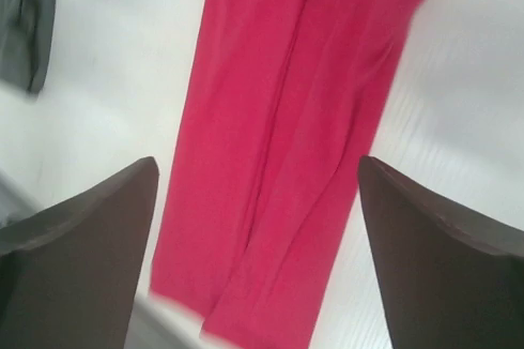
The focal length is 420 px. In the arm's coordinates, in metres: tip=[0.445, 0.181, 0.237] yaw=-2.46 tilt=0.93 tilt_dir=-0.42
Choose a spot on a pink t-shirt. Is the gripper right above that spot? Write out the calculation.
Pink t-shirt: at (310, 73)
Where the gripper would land: (401, 122)
Error right in the image ~ -0.073 m
Error up in the image ~ 0.040 m
Image right, in the arm's axes = (cos(yaw), sin(yaw)) = (cos(-2.46), sin(-2.46)) = (-0.777, -0.630)
Image up, in the arm's axes = (-sin(yaw), cos(yaw)) = (0.630, -0.777)
Move = error right * image right + error up * image up = -0.073 * (-0.777, -0.630) + 0.040 * (0.630, -0.777) = (0.082, 0.015) m
New position = tip + move = (0.445, 0.181) + (0.082, 0.015) = (0.527, 0.196) m
Length of the move = sqrt(0.082**2 + 0.015**2) = 0.083 m
Lined up (within 0.02 m)? 0.083 >= 0.02, so no
